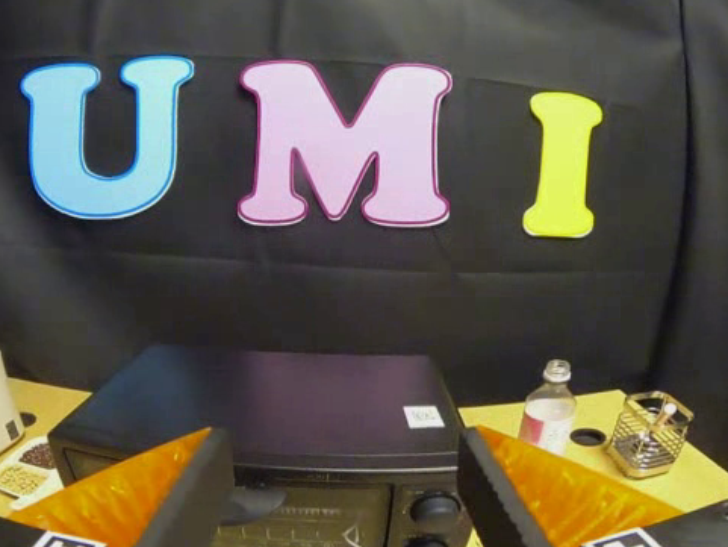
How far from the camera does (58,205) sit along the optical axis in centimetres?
74.5

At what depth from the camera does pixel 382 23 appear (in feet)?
2.568

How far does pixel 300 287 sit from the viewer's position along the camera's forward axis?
851mm

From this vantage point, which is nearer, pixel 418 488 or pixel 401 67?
pixel 418 488

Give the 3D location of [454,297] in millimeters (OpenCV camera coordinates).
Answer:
(167, 53, 904)

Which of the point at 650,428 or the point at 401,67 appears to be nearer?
the point at 650,428

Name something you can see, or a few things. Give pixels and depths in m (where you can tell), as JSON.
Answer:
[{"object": "small bottle", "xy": [551, 411], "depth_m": 0.519}, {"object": "toaster oven", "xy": [268, 462], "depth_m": 0.324}, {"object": "wire basket", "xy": [651, 434]}]

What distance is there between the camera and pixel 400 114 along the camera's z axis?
0.821 meters

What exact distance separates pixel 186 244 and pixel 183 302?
116 millimetres

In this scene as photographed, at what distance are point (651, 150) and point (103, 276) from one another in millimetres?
1145

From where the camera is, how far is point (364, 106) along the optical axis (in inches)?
31.79

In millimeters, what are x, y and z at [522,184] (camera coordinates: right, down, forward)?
(301, -188, 888)

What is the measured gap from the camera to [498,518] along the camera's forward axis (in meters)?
0.100

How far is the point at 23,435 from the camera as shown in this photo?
22.67 inches

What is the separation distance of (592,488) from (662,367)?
1164 millimetres

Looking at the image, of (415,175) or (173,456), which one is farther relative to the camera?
(415,175)

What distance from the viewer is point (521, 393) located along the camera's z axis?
97.5 centimetres

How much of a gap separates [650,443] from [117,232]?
2.941 feet
